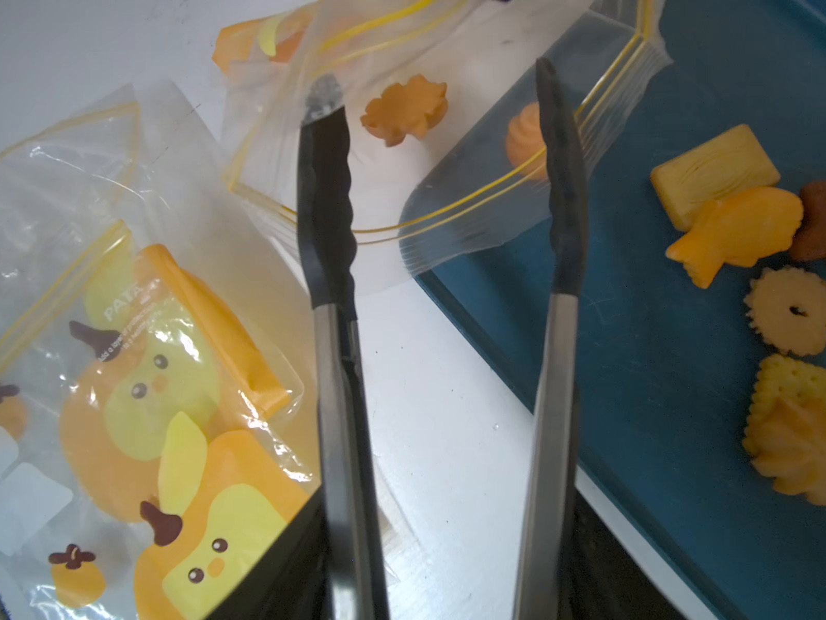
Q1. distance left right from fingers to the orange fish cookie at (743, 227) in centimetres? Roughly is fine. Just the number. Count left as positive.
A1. -15

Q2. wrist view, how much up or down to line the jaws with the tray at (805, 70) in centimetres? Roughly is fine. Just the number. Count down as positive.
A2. -11

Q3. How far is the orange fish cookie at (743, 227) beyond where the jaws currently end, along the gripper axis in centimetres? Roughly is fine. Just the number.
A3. 11

